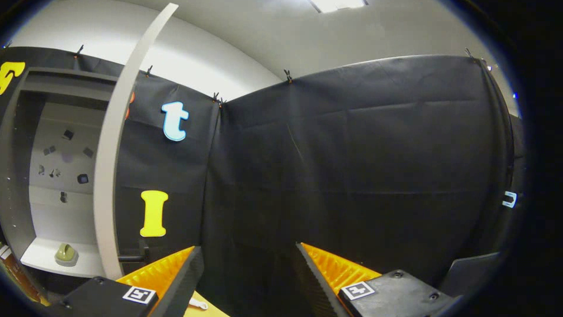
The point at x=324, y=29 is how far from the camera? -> It's about 137.8 centimeters away.
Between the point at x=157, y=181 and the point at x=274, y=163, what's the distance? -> I get 71.8 centimeters.
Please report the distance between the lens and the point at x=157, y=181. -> Close to 98.6 centimeters.
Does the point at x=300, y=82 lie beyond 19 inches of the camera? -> yes
